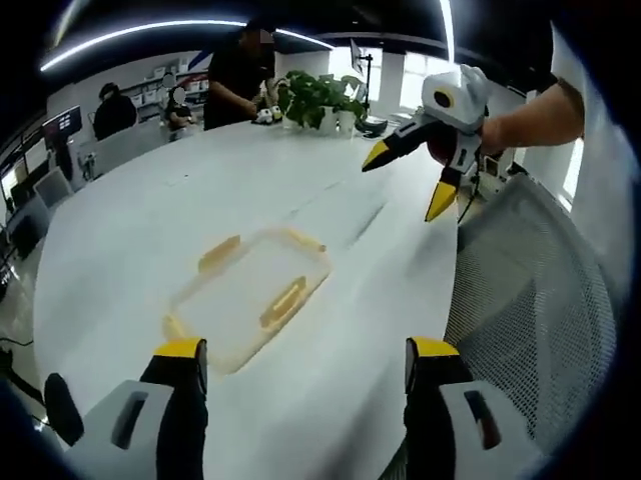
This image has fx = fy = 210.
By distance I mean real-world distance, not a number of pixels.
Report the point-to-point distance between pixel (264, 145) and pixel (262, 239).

Approximately 0.491 meters.

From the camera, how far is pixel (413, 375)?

Approximately 0.074 meters.

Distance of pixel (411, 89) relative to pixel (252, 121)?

Approximately 4.867 meters.

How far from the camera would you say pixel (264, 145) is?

Approximately 0.635 meters.

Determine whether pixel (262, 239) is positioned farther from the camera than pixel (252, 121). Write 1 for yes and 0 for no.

0

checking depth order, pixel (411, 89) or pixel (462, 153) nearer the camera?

Pixel (462, 153).

